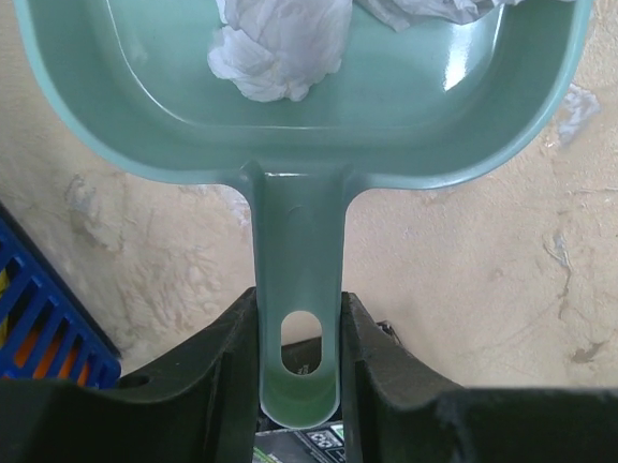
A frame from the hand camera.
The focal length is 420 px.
> Which is the more faraway one, point [230, 34] or point [227, 259]?
(A) point [227, 259]
(B) point [230, 34]
(A) point [227, 259]
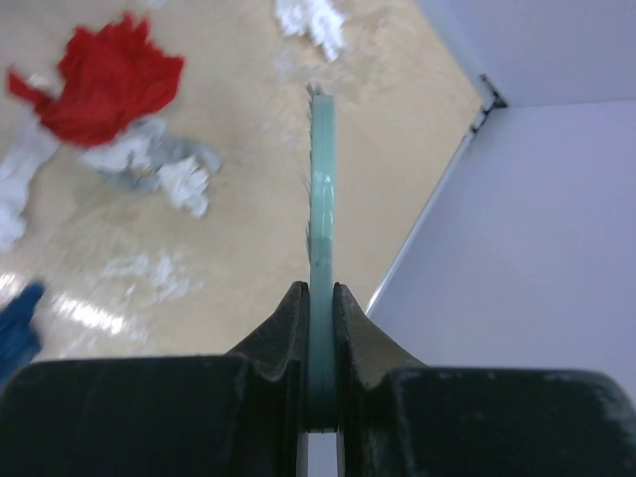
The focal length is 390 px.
> Which is the more faraway one, point [346, 323] or point [433, 176]?
(A) point [346, 323]
(B) point [433, 176]
(B) point [433, 176]
